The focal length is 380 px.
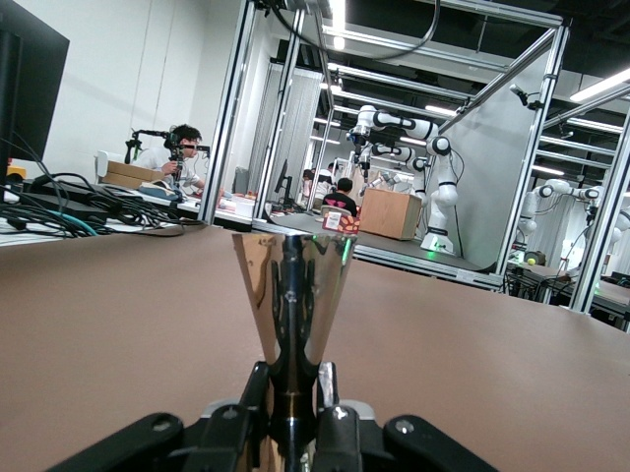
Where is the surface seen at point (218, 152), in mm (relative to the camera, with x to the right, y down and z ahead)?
(-312, -271, 1180)

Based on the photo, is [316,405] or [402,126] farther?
[402,126]

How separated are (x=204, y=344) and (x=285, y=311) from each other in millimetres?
272

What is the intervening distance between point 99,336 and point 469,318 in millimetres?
630

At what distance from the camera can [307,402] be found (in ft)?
0.436

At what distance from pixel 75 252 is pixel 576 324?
1077 millimetres

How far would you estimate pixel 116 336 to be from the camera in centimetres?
33.5

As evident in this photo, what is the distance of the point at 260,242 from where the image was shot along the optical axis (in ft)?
0.384

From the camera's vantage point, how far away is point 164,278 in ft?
1.787

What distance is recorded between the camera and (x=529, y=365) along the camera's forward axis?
0.521m

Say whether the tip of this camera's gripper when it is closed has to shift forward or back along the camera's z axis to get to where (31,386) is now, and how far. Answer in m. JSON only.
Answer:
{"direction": "forward", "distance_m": 0.078}

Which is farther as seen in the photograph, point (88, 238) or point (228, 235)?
point (228, 235)

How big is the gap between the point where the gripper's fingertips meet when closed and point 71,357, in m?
0.217

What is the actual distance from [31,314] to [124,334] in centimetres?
8.5

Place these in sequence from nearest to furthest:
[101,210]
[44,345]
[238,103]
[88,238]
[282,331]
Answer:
[282,331]
[44,345]
[88,238]
[101,210]
[238,103]

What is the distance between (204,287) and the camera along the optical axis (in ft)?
1.781

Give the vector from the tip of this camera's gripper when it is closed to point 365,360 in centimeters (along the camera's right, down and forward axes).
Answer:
(6.1, 6.8, 24.7)

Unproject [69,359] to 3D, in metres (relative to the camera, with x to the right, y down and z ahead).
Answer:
(-0.187, 0.089, 0.283)

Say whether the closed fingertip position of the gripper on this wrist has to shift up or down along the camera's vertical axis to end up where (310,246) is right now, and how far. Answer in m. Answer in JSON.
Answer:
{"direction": "up", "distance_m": 0.060}

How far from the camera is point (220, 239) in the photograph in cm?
100.1

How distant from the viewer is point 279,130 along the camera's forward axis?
183.7 cm

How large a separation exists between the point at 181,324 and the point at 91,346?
97 millimetres

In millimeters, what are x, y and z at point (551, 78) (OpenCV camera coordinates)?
(1027, -715, 1665)

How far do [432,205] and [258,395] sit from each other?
7.937 ft

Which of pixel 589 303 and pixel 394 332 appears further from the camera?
pixel 589 303

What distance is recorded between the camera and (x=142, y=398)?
0.257 metres

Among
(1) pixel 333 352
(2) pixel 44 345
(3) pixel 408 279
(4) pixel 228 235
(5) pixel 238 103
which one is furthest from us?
(5) pixel 238 103
